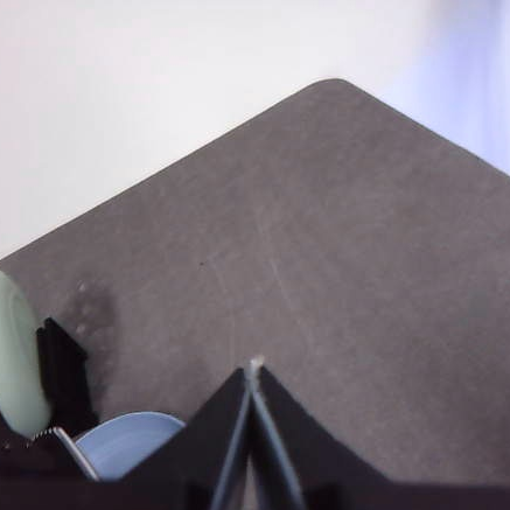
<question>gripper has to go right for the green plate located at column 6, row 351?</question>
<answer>No.</answer>
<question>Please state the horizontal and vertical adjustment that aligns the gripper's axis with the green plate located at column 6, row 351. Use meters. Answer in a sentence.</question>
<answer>The alignment correction needed for the green plate located at column 6, row 351 in the gripper's own frame is 0.224 meters to the left and 0.164 meters down.</answer>
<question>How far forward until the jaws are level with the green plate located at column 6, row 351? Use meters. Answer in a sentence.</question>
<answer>The approach depth from the fingertips to the green plate located at column 6, row 351 is about 0.310 meters.</answer>
